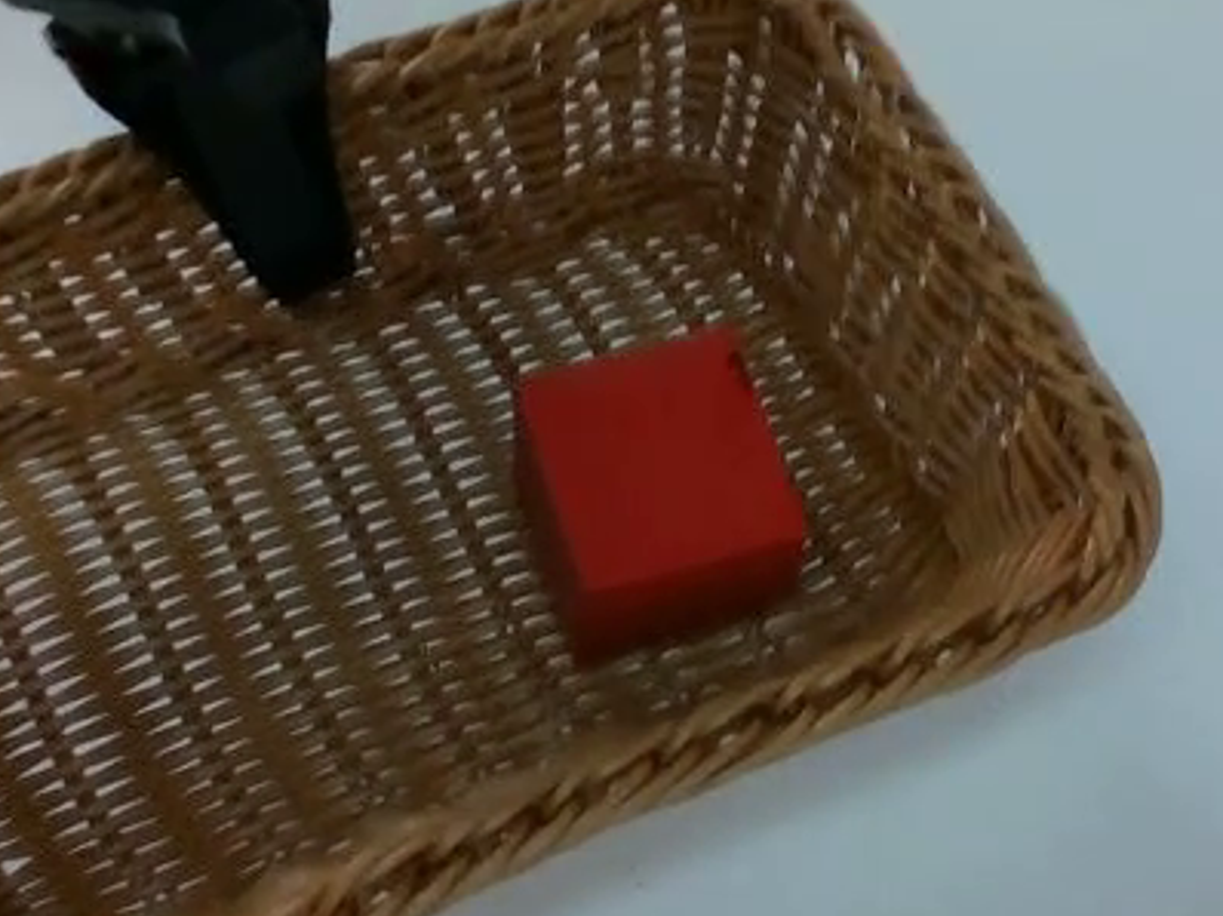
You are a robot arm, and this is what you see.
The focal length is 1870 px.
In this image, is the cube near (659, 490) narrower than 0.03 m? Nope
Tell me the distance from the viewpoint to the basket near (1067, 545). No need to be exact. 0.47 m
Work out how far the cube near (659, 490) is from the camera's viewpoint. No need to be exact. 0.51 m
